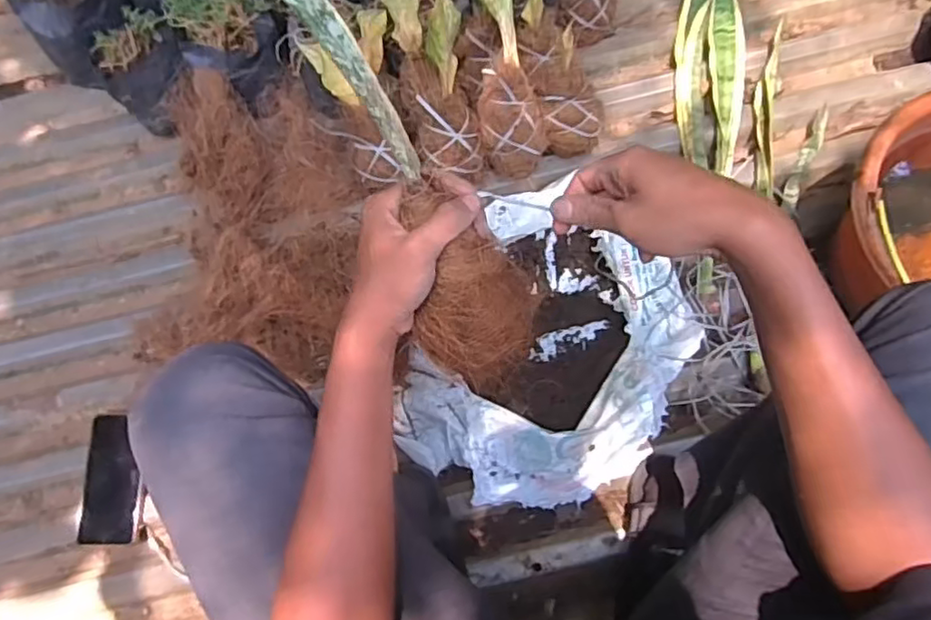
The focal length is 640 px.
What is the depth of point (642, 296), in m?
0.73
